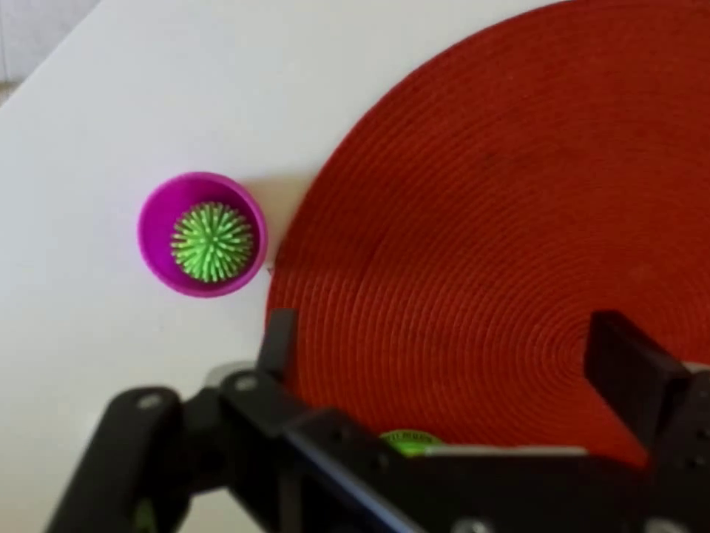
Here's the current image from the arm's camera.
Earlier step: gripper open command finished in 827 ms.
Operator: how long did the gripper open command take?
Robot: It took 827 ms.
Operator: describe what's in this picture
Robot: A black gripper is over a white table with a round red placemat and, to its left, a purple cup containing a green spiky ball.
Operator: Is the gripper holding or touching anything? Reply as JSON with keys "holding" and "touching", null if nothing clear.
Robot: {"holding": null, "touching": null}
Operator: Looking at this photo, what's the depth of the cup at pixel x=154, y=230, in cm?
Robot: 25.6cm
Operator: closer to camera: point x=66, y=375 or point x=465, y=51?
Robot: point x=465, y=51
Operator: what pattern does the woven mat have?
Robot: concentric rings
